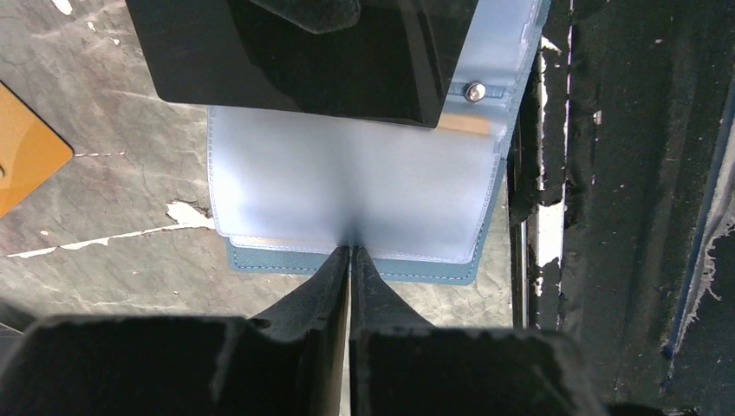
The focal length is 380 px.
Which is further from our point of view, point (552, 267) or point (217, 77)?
point (552, 267)

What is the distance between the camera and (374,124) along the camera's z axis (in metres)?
0.12

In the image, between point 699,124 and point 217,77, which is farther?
point 699,124

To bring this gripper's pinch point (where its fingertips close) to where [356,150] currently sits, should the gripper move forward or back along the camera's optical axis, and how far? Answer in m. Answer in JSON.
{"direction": "back", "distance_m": 0.026}

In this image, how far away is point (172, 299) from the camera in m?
0.17

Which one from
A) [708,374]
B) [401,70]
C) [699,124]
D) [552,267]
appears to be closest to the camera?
[401,70]

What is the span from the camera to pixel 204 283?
170mm

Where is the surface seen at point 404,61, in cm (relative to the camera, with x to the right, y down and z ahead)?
(1.0, -4.0, 10.0)

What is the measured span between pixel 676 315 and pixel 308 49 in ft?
0.62

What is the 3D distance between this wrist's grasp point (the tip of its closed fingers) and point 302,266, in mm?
22

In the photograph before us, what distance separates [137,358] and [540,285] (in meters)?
0.17

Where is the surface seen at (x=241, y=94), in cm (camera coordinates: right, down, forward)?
(-3.6, -3.4, 10.9)

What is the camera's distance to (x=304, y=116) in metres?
0.12

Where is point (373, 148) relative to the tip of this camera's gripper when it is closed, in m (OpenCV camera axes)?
(0.008, -0.038, -0.026)

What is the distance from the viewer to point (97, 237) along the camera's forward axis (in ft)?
0.52

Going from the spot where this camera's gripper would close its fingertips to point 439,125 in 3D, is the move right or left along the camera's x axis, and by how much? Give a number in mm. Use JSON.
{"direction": "right", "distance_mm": 29}

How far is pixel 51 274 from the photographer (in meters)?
0.17

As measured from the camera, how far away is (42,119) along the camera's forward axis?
13.5cm

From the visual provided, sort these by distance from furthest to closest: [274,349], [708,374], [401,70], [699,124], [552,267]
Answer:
[708,374]
[552,267]
[699,124]
[401,70]
[274,349]

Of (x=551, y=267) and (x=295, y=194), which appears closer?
(x=295, y=194)

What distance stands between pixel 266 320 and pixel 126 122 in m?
0.10

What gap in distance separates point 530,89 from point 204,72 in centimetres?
10.2

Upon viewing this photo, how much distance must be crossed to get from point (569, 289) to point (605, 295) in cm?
1.7

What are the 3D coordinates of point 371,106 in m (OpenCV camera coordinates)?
(0.001, -0.031, 0.110)

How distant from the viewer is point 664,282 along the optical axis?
0.16m

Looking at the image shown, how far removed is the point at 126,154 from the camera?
0.14 m

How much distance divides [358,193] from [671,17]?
0.11 meters
